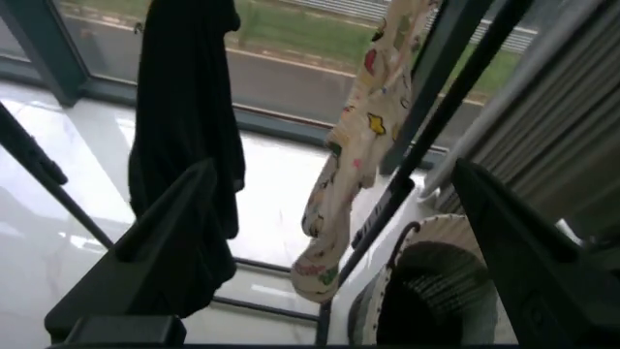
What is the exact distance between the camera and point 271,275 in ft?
3.944

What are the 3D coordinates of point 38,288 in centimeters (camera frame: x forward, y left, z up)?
(103.3, 90.0, -38.1)

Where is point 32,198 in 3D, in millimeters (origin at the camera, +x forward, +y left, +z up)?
(1218, 1084, -94)

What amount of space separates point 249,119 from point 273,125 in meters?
0.123

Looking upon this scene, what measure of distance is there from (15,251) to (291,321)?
1005 millimetres

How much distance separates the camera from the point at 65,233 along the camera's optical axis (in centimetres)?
116.0

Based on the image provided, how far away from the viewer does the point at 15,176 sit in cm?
125.9

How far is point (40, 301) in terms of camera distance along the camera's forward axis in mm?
1009

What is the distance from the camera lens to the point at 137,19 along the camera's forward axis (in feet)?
4.151

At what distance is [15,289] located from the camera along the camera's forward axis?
102.0 centimetres

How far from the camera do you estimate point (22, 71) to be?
4.857 feet

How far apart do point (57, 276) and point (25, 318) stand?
139mm

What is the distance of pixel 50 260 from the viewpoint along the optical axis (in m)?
1.093

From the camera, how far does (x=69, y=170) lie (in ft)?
4.312

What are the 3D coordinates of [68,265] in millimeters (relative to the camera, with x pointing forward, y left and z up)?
(1093, 846, -320)
